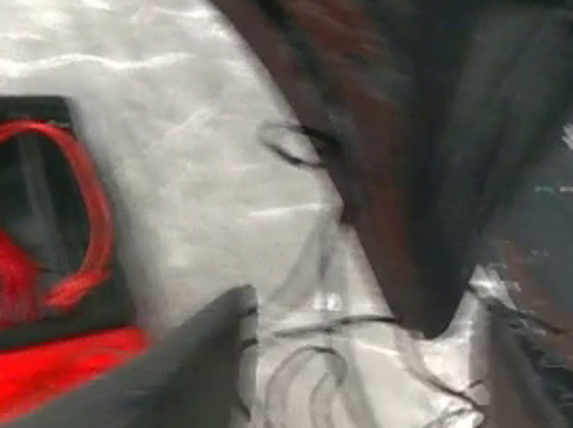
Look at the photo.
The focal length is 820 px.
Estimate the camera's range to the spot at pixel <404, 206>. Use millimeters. 150mm.
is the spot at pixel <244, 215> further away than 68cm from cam No.
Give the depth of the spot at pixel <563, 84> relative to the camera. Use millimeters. 161mm.
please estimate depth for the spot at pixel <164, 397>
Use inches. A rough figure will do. 4in.
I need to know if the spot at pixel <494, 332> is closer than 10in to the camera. Yes.
